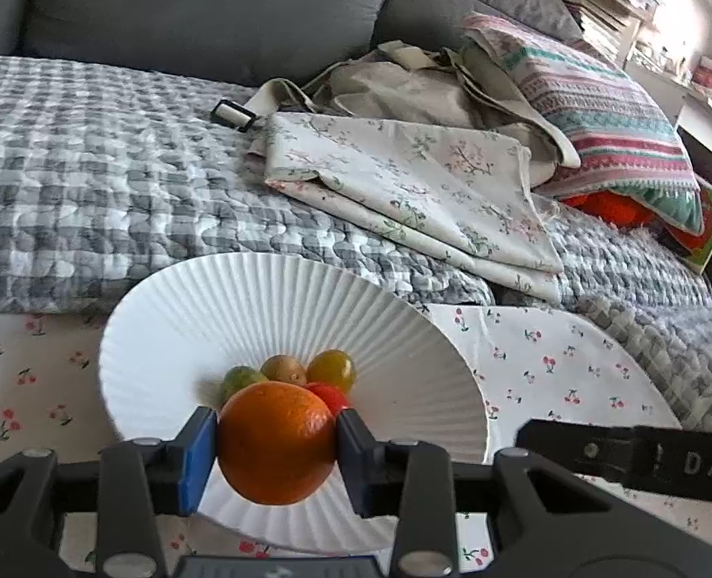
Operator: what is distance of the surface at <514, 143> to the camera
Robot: 56.3cm
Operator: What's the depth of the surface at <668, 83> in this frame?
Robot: 118.1cm
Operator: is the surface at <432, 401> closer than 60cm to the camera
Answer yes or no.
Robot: yes
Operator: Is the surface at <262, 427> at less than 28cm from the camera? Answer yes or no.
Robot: yes
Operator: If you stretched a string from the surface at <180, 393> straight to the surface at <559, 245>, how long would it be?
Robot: 45.0cm
